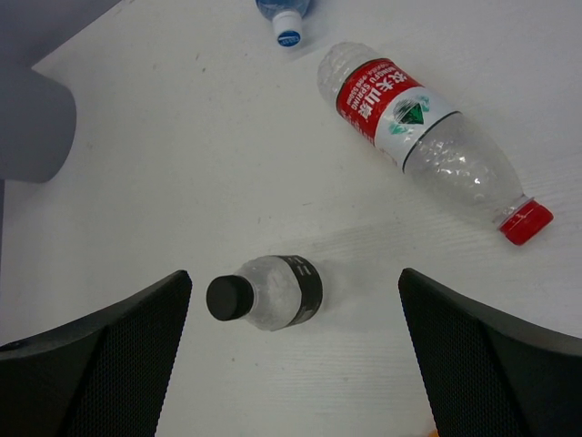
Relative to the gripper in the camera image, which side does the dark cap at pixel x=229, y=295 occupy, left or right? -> Left.
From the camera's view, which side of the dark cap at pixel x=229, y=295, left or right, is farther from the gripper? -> Left.
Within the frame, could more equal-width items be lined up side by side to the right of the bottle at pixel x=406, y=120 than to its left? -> No.
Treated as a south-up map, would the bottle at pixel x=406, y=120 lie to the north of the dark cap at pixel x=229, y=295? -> No.
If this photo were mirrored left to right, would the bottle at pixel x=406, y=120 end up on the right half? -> No.
